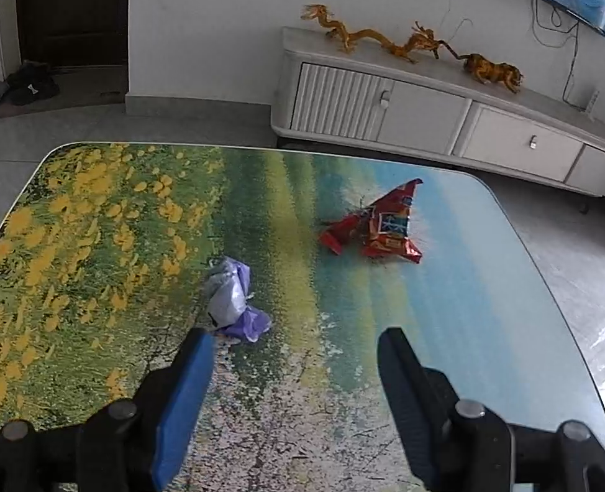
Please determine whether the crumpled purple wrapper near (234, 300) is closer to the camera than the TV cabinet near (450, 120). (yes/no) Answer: Yes
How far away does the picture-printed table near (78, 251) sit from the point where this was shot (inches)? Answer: 11.7 inches
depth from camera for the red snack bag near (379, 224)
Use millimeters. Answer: 332 millimeters
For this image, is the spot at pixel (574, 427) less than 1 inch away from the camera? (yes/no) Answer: No
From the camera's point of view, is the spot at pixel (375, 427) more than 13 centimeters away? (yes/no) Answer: Yes
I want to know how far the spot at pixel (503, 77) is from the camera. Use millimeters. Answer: 1197 millimeters
